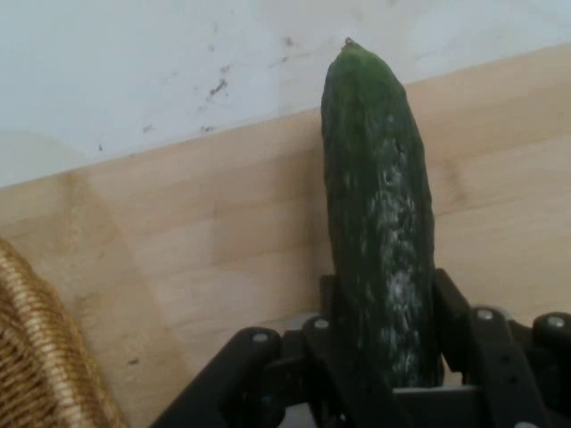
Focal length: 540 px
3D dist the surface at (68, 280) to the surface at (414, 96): 0.199 m
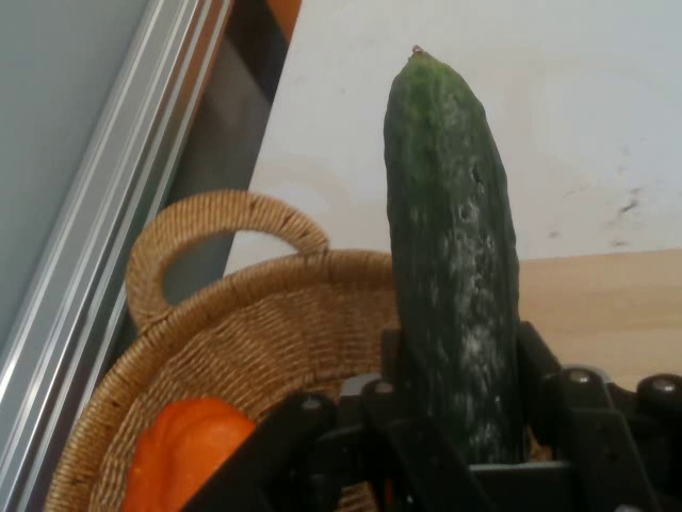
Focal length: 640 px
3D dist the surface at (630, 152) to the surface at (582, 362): 0.148 m
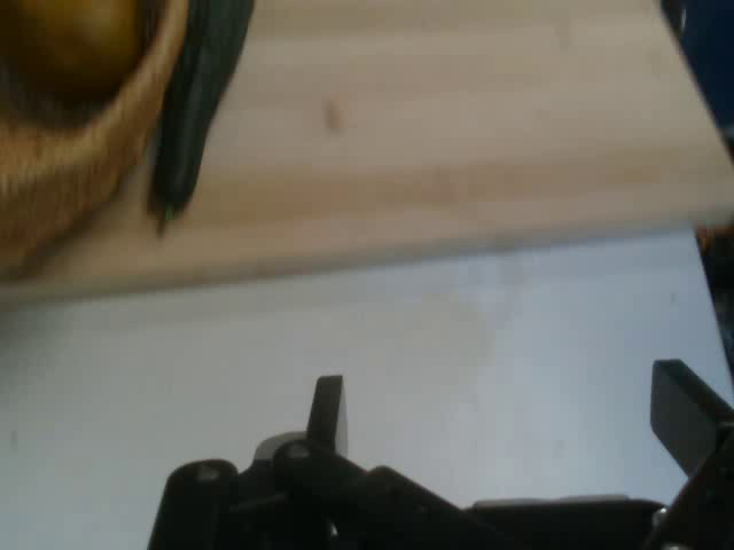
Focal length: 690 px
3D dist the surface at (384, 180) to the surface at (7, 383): 0.190 m
